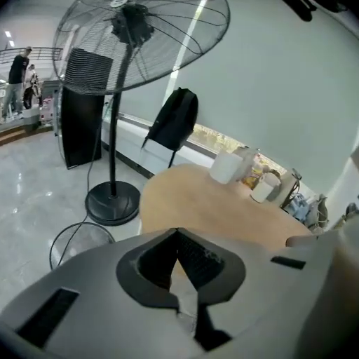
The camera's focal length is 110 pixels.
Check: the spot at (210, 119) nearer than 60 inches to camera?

Yes.

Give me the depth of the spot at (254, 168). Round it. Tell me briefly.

25 inches.

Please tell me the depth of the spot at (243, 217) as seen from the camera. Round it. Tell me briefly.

Close to 12 inches.

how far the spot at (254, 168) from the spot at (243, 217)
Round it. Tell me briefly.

Estimated: 19 inches.

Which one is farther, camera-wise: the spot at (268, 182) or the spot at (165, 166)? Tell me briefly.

The spot at (165, 166) is the farther one.

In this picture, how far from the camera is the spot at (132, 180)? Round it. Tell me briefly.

The spot at (132, 180) sits about 37 inches away.

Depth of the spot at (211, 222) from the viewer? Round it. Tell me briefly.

It's roughly 10 inches from the lens.

